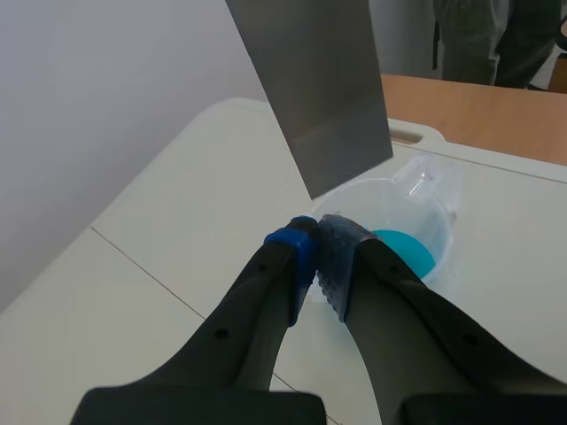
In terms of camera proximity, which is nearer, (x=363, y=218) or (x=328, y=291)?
(x=328, y=291)

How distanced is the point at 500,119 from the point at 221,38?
539 millimetres

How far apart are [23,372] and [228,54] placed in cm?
60.4

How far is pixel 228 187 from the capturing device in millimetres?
419

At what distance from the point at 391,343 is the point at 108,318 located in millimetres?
358

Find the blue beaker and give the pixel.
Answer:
(409, 237)

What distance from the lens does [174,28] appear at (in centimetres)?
59.5

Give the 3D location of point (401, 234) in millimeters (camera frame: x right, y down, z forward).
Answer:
(91, 12, 277)

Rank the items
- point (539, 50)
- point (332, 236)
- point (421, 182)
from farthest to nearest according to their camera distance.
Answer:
point (539, 50), point (421, 182), point (332, 236)

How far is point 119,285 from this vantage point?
384mm

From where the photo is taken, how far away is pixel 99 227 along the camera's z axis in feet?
1.495

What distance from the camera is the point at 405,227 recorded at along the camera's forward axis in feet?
0.893

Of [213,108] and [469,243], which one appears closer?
[469,243]

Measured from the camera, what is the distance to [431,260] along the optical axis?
25.2cm

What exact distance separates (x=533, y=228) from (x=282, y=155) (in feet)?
0.862

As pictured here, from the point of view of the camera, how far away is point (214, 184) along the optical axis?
16.88 inches

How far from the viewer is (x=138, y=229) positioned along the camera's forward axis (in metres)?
0.426

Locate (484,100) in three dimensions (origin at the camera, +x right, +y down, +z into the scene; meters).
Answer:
(0.381, -0.230, 0.666)
